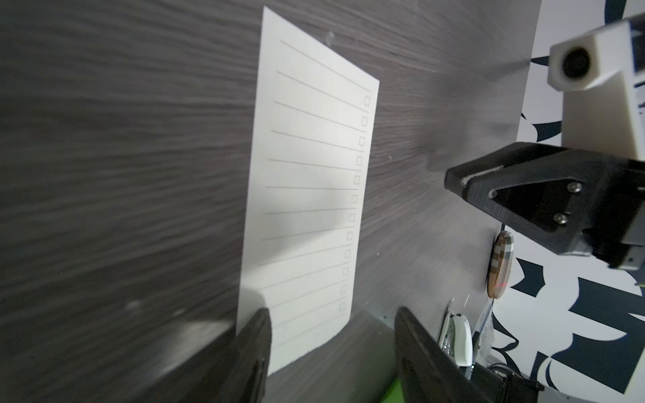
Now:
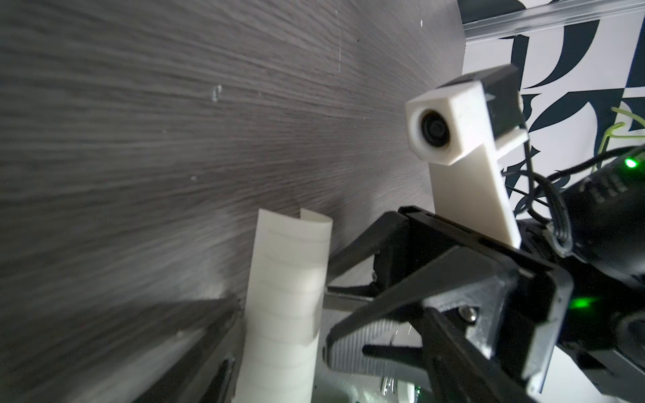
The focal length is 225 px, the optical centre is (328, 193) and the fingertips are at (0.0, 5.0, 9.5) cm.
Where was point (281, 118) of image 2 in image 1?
[370, 64]
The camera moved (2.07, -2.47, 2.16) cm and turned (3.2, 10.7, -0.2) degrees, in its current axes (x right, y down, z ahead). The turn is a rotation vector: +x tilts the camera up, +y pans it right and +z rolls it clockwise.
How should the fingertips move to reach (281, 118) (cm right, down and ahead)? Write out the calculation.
Match in image 1: (370, 64)
Lens distortion: small
With the camera's turn undone = (370, 64) rotated by (-3.2, -10.7, 0.2) degrees = (327, 82)
Parallax in x = 327 − 281 = 46 px
Pixels from centre = 327 − 328 = -1 px
Depth = (focal length × move right − pixels from centre × move ahead) ÷ parallax = (225 × 2.07 − (-1) × 2.16) ÷ 46 = (465.75 − (-2.16)) ÷ 46 = 467.91 ÷ 46 = 10.2 cm
Right of the camera ≈ -2.1 cm
Down from the camera ≈ -3.2 cm
From the fingertips = (right, down, depth) − fingertips = (-2.1, -3.2, 10.2) − (0.0, 5.0, 9.5) = (-2.1, -8.2, 0.7) cm
Would closing now pinch that exact spot? no
